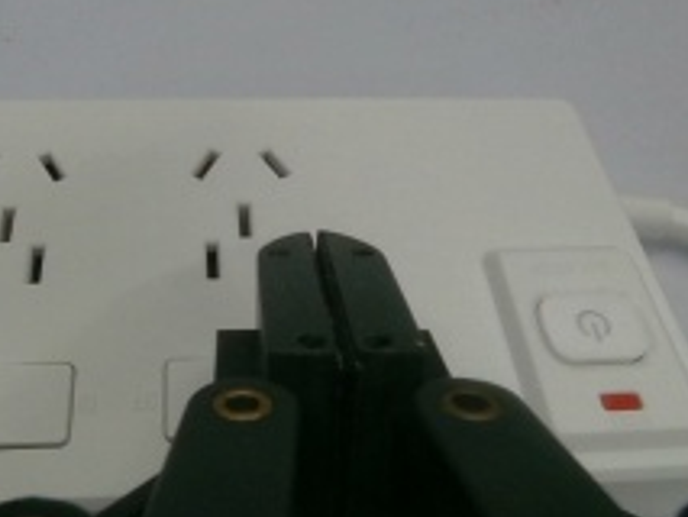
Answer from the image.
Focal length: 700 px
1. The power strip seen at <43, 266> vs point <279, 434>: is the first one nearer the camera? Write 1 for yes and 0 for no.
0
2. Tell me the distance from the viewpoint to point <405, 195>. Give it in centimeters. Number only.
14.1
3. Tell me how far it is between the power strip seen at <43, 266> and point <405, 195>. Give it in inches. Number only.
2.8
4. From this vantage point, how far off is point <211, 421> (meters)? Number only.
0.069
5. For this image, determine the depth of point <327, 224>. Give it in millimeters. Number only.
133
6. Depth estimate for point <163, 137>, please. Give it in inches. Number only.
5.5
